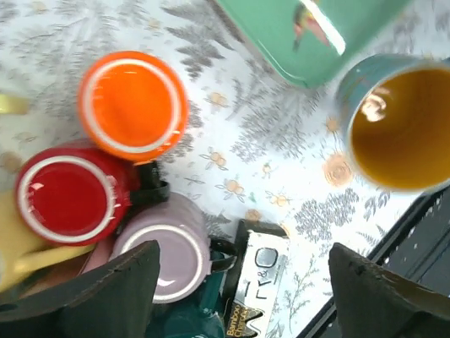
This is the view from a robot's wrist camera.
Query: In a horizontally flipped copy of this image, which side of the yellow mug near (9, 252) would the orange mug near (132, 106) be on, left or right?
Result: Left
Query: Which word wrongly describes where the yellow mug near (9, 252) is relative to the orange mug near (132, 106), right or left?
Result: Right
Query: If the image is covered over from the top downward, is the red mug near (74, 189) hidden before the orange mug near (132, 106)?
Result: No
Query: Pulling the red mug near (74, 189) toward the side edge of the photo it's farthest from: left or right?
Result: Right
